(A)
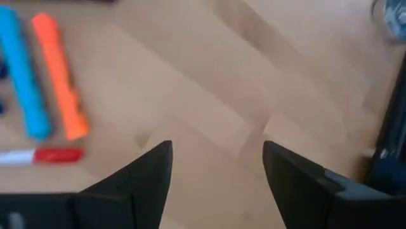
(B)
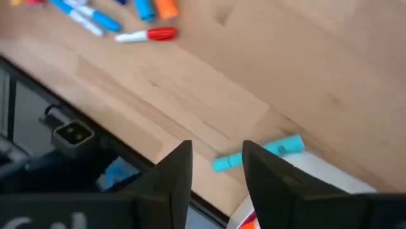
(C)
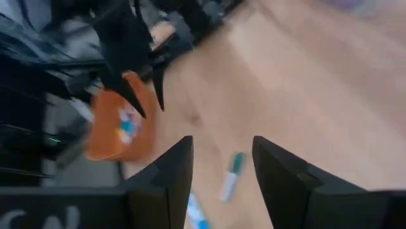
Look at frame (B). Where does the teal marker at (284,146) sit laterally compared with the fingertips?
Right by 8.3cm

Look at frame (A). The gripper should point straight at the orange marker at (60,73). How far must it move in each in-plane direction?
Left by 14.6cm; up by 2.3cm

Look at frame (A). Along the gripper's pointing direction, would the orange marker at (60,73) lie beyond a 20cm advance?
No

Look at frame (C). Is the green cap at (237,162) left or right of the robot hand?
Right

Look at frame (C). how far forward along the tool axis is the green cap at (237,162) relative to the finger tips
21.4cm

